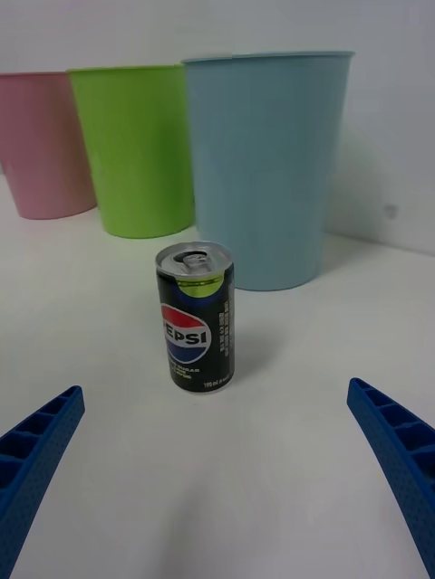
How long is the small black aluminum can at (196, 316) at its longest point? 11cm
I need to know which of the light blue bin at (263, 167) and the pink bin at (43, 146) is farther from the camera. The pink bin
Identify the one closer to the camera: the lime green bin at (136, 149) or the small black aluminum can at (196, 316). The small black aluminum can
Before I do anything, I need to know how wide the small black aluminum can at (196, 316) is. 5cm
